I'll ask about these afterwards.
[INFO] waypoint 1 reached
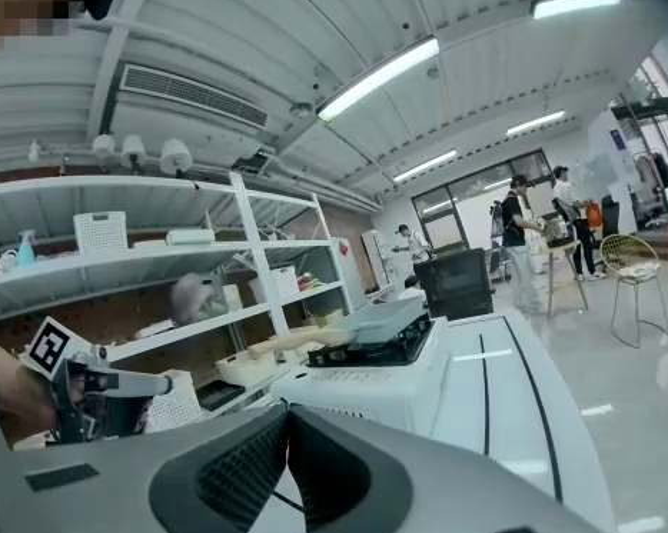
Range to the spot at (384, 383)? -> around 251 mm
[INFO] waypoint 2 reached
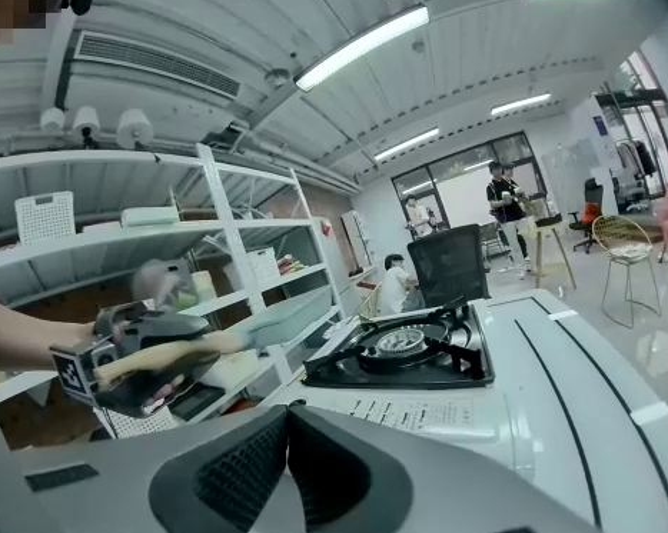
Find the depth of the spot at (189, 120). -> around 1447 mm
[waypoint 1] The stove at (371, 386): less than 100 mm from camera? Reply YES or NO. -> NO
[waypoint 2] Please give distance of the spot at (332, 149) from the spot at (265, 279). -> around 3383 mm
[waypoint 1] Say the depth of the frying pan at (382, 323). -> around 336 mm
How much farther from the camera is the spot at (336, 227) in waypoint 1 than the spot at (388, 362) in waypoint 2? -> 3908 mm
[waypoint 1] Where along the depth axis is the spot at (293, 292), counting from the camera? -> around 1625 mm
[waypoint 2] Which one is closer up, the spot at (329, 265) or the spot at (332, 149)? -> the spot at (329, 265)
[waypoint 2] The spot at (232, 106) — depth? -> around 1888 mm
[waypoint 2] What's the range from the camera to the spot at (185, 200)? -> around 1412 mm
